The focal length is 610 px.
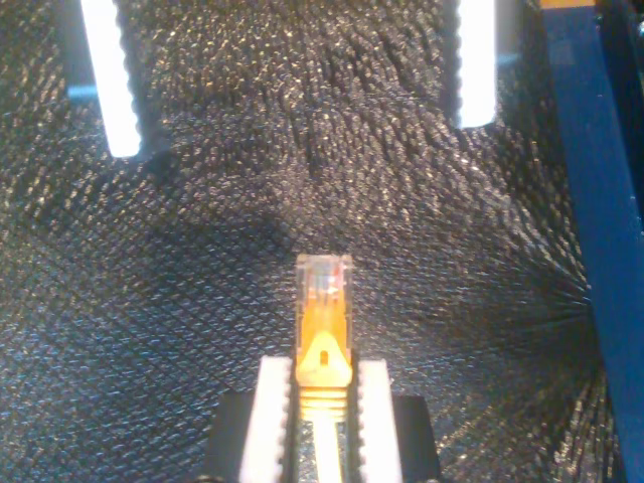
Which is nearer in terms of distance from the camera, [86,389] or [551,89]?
[86,389]

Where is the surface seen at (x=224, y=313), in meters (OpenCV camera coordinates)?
(-0.078, 0.056, 0.459)

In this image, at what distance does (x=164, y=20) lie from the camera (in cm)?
48.1

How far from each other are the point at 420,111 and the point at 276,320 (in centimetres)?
20.4

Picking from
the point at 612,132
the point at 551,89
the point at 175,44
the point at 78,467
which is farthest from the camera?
the point at 612,132

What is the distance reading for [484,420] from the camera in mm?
466

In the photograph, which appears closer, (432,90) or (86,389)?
(86,389)

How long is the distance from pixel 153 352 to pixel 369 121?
0.243m

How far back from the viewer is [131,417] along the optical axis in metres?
0.441

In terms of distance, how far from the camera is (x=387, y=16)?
50.3 centimetres

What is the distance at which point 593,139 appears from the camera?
56.2 centimetres

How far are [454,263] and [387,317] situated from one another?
0.069 metres

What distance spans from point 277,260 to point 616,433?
0.294 meters

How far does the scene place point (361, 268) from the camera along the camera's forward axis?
0.477 meters

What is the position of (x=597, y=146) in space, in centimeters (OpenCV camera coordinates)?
(24.3, -8.4, 56.1)

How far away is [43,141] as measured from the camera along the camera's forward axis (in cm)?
45.9

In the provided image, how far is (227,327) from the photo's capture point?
1.503ft

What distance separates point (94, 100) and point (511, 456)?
16.25 inches

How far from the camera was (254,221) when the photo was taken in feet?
1.546

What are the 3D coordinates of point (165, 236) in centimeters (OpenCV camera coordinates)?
(-12.3, -0.1, 46.2)

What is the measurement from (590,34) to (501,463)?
0.401 m

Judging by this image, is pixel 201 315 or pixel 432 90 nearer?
pixel 201 315

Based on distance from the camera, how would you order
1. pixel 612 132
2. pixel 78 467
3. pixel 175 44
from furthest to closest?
pixel 612 132 → pixel 175 44 → pixel 78 467
